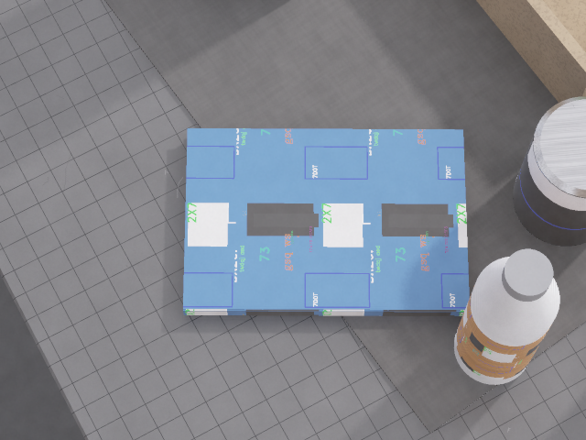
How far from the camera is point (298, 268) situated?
1154 mm

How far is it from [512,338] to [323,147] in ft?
0.779

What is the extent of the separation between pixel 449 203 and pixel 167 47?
0.812 feet

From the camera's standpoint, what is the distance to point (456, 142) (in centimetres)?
118.7

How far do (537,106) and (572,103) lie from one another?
4.68 inches

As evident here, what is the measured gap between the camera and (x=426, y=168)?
1.180 m

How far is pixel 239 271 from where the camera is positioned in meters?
1.153

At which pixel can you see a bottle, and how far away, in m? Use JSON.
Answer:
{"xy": [506, 317], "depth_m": 1.011}

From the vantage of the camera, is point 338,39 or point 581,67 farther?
point 338,39

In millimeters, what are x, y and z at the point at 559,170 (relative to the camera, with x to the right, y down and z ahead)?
(179, -33, 1077)

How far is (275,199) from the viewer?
1.171 metres

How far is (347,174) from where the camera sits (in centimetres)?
117.8

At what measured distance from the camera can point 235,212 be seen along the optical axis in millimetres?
1168

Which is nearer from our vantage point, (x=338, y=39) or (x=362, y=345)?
(x=362, y=345)

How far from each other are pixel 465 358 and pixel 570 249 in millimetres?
125

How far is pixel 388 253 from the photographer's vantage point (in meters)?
1.158

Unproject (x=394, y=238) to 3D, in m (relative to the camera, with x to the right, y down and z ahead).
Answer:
(0.073, 0.014, 1.162)
